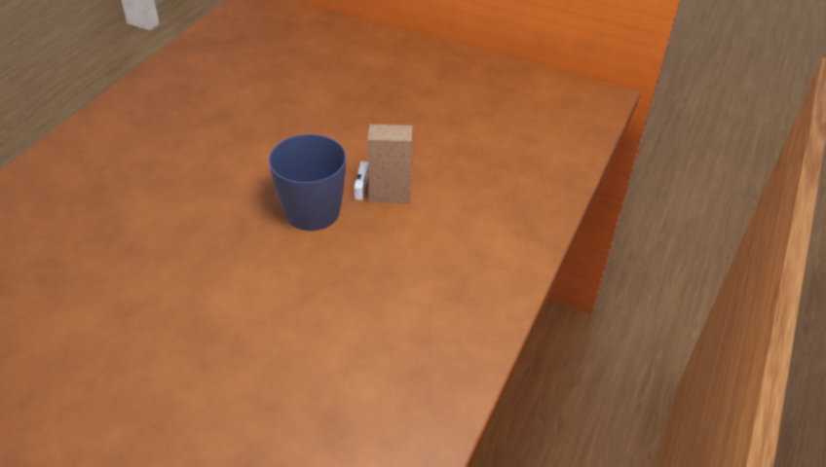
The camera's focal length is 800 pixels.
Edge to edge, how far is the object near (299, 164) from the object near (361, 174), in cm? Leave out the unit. 2.0
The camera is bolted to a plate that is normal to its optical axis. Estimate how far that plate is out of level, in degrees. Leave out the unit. 45
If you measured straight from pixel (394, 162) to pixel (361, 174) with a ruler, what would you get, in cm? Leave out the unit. 7.1
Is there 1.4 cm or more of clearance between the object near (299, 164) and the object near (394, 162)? yes
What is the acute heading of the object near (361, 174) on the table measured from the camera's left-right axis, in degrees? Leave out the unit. 83
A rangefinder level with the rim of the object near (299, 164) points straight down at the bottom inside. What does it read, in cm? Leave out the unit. 8.6
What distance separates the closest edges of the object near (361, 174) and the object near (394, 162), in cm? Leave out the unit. 0.6
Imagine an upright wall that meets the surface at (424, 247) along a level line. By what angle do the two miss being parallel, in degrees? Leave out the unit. 90
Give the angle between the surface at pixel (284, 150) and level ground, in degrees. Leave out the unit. 86
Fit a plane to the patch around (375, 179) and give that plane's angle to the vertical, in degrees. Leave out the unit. 0
